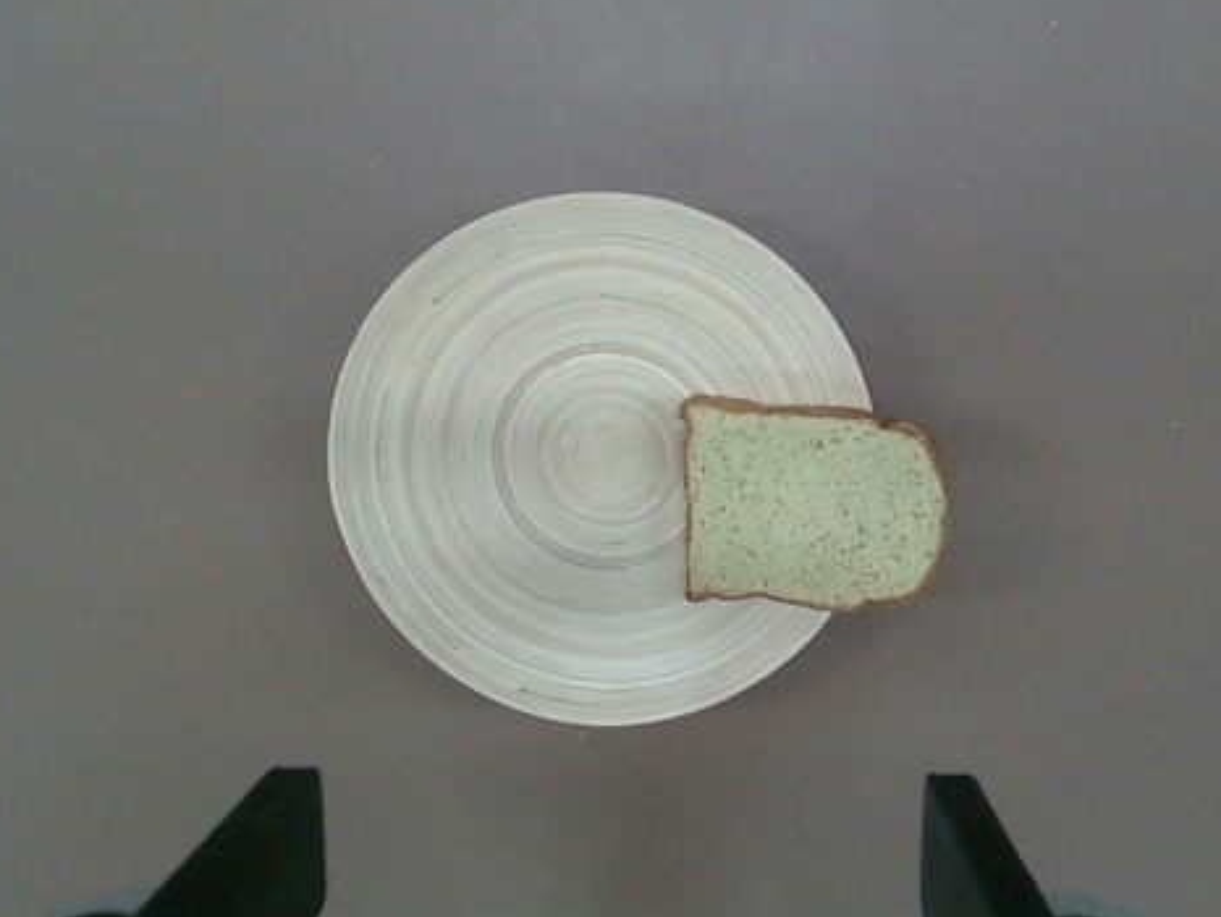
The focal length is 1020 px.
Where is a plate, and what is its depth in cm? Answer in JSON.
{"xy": [507, 430], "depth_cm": 57.1}
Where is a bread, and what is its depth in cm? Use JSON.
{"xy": [821, 509], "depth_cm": 53.7}
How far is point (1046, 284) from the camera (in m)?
0.566
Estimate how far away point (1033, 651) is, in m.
0.615
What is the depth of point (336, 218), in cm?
55.9
